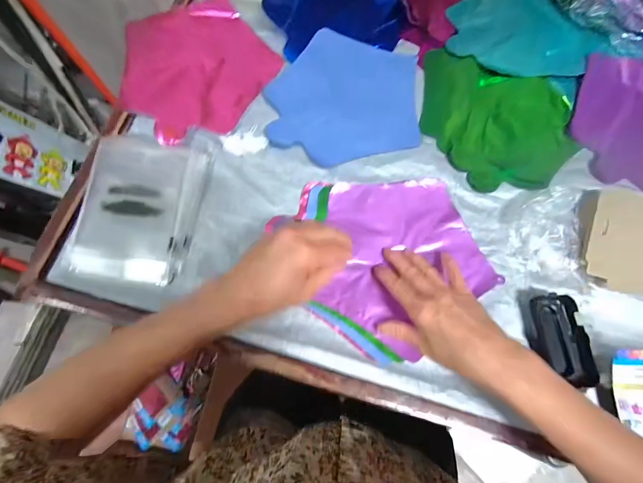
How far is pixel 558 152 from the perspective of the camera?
0.455 meters

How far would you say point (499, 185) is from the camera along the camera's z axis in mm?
445

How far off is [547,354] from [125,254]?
546 millimetres

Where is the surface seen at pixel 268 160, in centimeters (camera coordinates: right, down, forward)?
(-7.7, -11.7, 44.1)

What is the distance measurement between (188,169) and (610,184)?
616mm

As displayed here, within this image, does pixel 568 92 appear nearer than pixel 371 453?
No

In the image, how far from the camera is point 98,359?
0.833 feet

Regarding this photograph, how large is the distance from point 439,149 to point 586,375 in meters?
0.342

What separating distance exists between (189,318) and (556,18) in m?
0.751

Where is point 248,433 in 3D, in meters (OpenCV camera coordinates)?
(-0.081, 0.212, 0.337)

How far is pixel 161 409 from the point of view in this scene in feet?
3.006

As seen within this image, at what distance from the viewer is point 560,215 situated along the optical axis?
16.27 inches

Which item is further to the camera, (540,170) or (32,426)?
(540,170)

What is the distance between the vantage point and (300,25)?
0.494m

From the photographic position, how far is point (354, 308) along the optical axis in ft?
1.284

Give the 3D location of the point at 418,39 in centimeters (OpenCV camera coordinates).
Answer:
(16.4, -34.1, 51.3)

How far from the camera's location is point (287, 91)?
18.40 inches

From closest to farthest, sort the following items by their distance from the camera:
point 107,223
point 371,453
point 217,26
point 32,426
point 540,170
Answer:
point 32,426 < point 371,453 < point 107,223 < point 540,170 < point 217,26

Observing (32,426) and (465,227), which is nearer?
(32,426)

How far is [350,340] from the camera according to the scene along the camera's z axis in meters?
0.377

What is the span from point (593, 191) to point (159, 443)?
119.7 centimetres

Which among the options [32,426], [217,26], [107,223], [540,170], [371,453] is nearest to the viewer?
[32,426]

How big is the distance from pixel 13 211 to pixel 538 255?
63.15 inches
